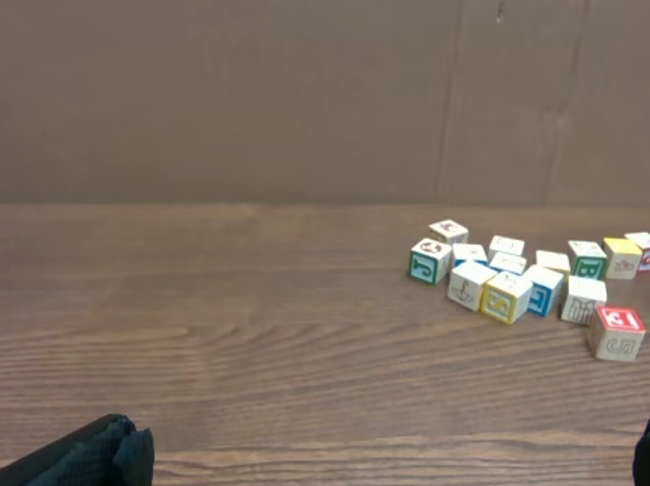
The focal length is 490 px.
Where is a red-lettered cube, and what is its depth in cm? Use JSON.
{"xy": [617, 330], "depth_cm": 36.3}
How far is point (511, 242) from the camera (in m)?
0.473
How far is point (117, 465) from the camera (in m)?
0.089
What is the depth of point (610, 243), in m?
0.484
